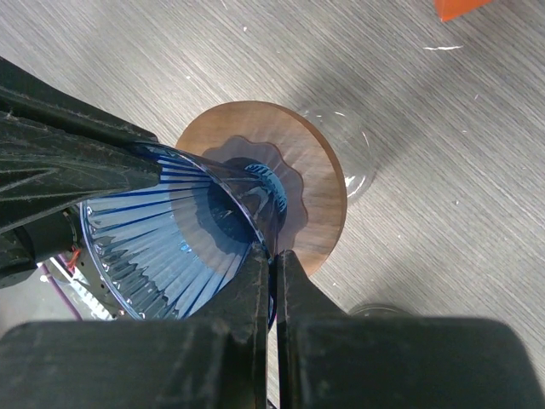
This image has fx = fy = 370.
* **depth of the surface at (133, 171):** 13.6 centimetres.
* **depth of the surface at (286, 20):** 29.9 centimetres.
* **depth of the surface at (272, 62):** 31.3 centimetres.
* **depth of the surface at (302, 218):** 17.8 centimetres.
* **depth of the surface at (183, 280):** 18.1 centimetres.
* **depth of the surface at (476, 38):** 24.8 centimetres.
